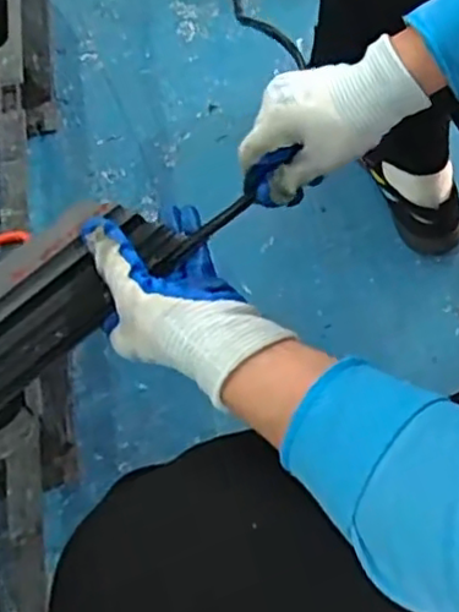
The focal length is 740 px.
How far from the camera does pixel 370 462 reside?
0.386 metres

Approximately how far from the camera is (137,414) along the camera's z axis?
882 millimetres

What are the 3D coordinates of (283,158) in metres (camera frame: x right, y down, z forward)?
(0.036, -0.101, 0.499)

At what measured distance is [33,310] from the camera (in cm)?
52.8

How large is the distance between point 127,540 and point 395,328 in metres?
0.477

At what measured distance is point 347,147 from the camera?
1.620ft

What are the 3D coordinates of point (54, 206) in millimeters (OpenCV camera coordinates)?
(-213, -125, 928)

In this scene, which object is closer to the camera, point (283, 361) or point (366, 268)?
point (283, 361)

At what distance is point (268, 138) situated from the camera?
488 mm

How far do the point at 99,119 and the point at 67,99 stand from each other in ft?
0.187

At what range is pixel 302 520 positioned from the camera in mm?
463

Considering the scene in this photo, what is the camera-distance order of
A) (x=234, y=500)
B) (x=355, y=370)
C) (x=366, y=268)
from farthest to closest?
(x=366, y=268)
(x=234, y=500)
(x=355, y=370)

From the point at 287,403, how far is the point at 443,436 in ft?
0.313

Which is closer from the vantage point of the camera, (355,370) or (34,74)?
(355,370)

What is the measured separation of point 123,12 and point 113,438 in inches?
22.73

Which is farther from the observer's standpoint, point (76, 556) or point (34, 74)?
point (34, 74)

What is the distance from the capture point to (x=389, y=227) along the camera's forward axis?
89.2 centimetres

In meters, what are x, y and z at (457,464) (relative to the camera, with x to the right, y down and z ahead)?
(0.109, 0.073, 0.364)

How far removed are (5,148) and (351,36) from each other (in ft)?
1.368

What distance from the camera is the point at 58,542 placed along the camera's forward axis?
0.864 metres

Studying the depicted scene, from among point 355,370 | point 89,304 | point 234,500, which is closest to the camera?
point 355,370

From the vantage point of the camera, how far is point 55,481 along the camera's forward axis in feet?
2.879

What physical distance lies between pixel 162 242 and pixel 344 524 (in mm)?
233
